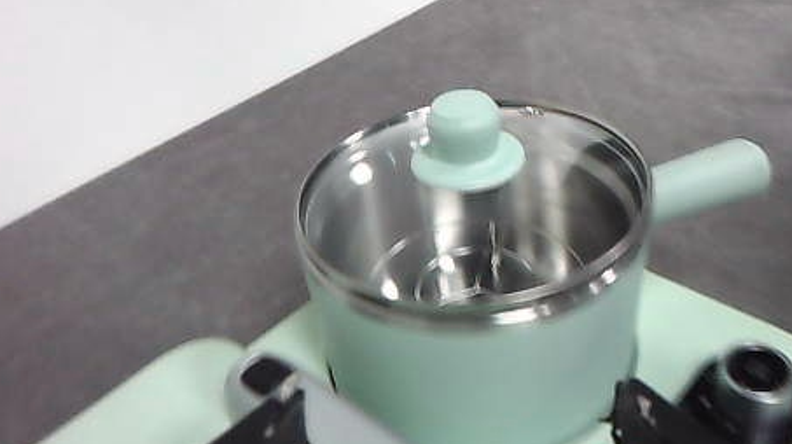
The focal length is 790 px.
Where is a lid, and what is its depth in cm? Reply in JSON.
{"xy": [472, 208], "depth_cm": 35.1}
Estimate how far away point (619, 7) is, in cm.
85.4
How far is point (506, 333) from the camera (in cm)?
29.7
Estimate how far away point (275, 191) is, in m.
0.622
